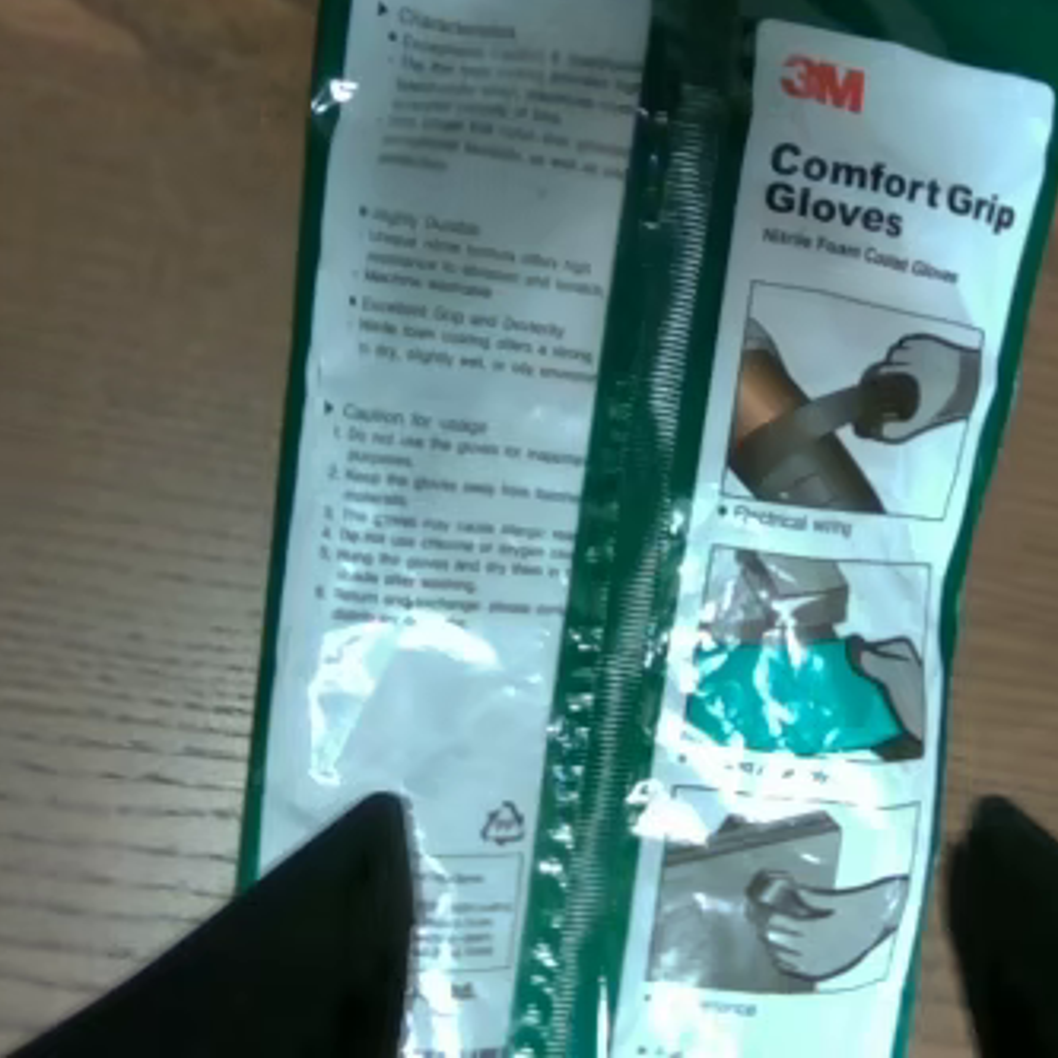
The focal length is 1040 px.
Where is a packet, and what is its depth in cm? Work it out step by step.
Pixel: (691, 125)
Opposite edges: (286, 440), (976, 505)
Apparent size = sqrt((976 - 286)^2 + (505 - 440)^2) = 693 px
True size ≈ 13.1 cm
Distance = focal length * true size / apparent size = 1040 * 13.1 / 693 = 19.7 cm
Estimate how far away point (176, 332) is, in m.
0.18
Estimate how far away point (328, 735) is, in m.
0.18
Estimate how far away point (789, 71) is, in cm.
18.4
